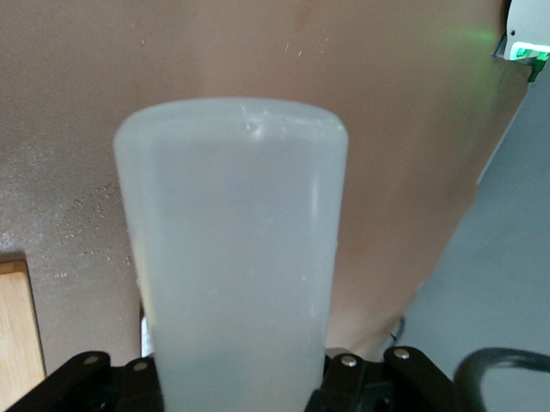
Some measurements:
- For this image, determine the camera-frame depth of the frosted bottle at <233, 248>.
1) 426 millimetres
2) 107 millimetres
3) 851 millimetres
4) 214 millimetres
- 2
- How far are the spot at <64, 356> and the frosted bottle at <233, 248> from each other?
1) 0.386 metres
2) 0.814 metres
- 1
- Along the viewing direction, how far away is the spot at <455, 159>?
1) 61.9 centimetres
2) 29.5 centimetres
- 1
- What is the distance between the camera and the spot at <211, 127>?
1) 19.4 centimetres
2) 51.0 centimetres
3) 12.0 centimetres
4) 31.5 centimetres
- 3
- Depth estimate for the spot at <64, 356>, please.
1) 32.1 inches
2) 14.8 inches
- 2
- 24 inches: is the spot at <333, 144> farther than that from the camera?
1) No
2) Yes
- 1
